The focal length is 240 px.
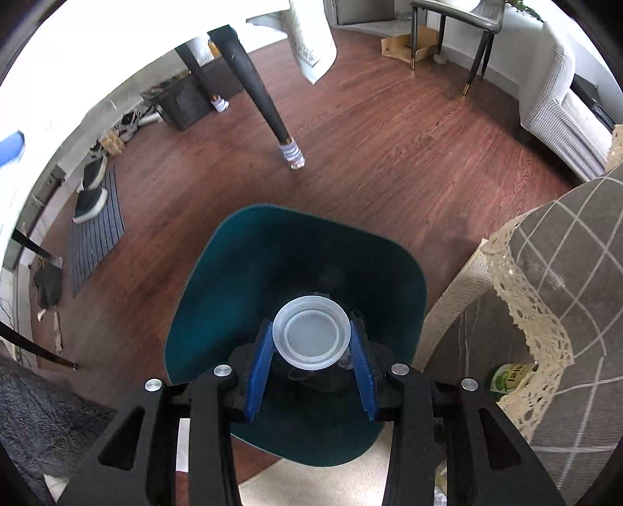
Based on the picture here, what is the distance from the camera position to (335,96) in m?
0.750

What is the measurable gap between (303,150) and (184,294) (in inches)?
22.52

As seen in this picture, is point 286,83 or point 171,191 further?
point 286,83

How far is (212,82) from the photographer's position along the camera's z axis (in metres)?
0.689

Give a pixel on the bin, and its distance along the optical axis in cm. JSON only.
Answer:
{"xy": [241, 249], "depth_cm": 28.8}

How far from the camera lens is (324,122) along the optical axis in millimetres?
693

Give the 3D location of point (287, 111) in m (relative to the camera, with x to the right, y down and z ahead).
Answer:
(-0.084, -0.547, 0.739)

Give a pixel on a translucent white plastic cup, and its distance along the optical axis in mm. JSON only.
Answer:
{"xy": [311, 332], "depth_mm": 127}

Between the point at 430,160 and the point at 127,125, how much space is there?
146.4 cm

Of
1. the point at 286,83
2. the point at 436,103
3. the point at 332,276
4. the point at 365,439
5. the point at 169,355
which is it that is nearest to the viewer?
the point at 365,439

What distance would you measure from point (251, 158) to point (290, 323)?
66.3cm

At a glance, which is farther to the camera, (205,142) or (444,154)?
(205,142)

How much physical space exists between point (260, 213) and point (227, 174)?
19.33 inches

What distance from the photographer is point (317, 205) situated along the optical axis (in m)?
0.573

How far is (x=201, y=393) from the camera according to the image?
0.213 feet

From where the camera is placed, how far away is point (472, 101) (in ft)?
2.306

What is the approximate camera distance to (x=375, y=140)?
2.091ft

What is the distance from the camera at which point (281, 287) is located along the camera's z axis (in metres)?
0.447

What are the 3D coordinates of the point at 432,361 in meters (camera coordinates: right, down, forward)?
(0.186, 0.151, 0.307)
